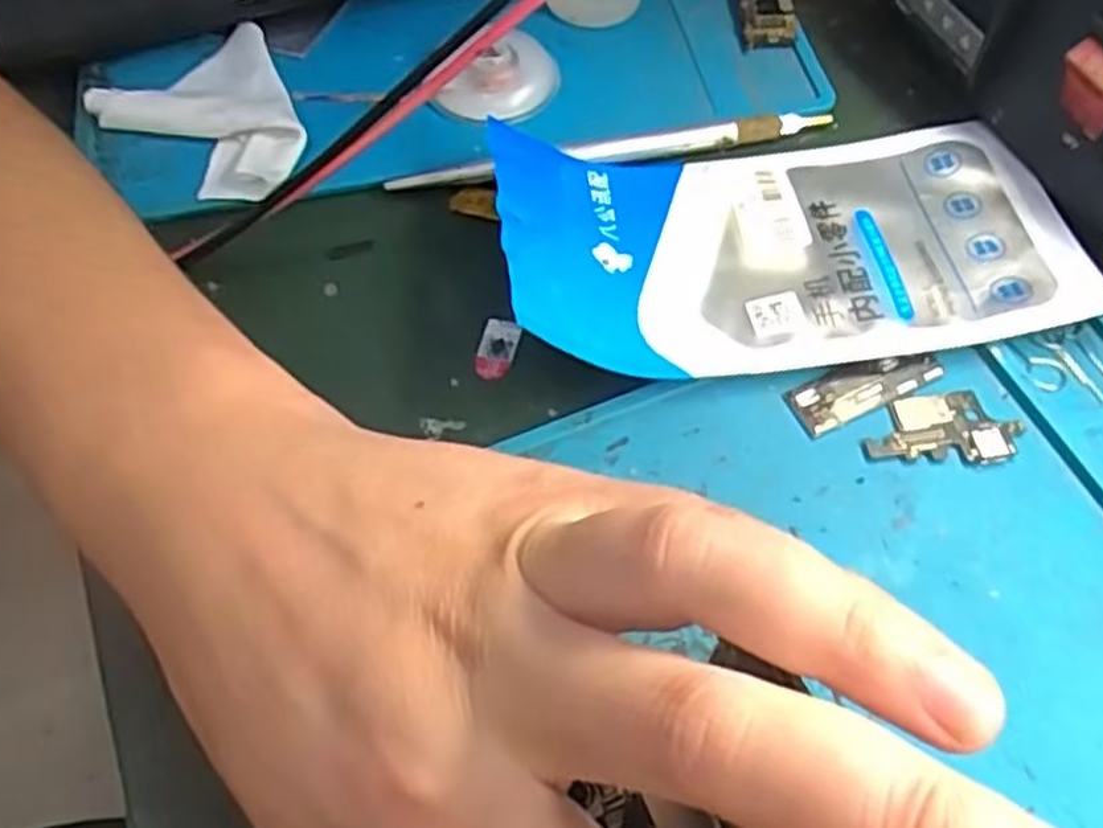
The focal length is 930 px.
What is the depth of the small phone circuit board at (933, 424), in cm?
24.8
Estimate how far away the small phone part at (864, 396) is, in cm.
25.4
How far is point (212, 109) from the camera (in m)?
0.295
